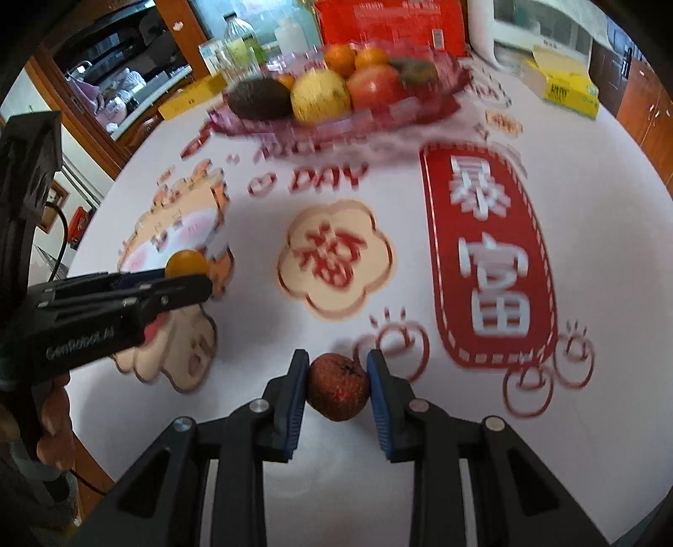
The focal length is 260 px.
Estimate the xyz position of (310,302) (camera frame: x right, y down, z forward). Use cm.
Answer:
(-1.8, 0.9, 16.8)

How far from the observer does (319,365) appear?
10.8 centimetres

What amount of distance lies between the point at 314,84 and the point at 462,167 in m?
0.15

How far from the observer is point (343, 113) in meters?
0.20

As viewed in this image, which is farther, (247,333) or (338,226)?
(338,226)

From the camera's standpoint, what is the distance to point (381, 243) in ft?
0.57

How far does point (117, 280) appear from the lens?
0.12 metres

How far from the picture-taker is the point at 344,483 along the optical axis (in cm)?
11.8

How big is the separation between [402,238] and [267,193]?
0.13 m

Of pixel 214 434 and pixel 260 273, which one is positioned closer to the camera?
pixel 214 434

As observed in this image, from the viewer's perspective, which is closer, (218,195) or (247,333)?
(247,333)

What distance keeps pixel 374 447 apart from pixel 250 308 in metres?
0.12

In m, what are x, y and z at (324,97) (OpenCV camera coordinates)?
(-0.012, -0.171, 0.183)

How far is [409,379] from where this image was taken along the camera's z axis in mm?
136

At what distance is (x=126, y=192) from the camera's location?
1.091ft

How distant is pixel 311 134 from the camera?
0.491ft

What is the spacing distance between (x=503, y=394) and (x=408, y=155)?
0.21 m
